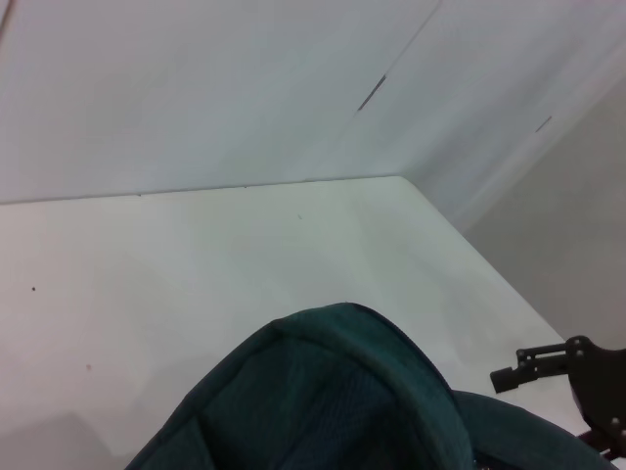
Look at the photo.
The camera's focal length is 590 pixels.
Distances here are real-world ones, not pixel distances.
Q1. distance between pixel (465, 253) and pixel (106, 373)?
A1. Measured point to point, pixel (465, 253) and pixel (106, 373) are 572 millimeters apart.

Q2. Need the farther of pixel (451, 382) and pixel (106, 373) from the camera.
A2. For pixel (451, 382) versus pixel (106, 373), the deeper object is pixel (451, 382).

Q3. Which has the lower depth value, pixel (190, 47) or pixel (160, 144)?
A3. Pixel (190, 47) and pixel (160, 144) differ in depth, and the closer of them is pixel (190, 47).

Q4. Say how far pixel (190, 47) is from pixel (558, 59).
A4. The straight-line distance between pixel (190, 47) and pixel (558, 59) is 678 millimeters.

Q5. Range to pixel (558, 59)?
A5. Pixel (558, 59) is at a depth of 874 millimeters.

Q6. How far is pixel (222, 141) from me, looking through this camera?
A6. The distance between the lens and pixel (222, 141) is 487 millimeters.

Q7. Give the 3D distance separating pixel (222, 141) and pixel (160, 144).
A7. The Euclidean distance from pixel (222, 141) to pixel (160, 144) measures 62 millimeters.

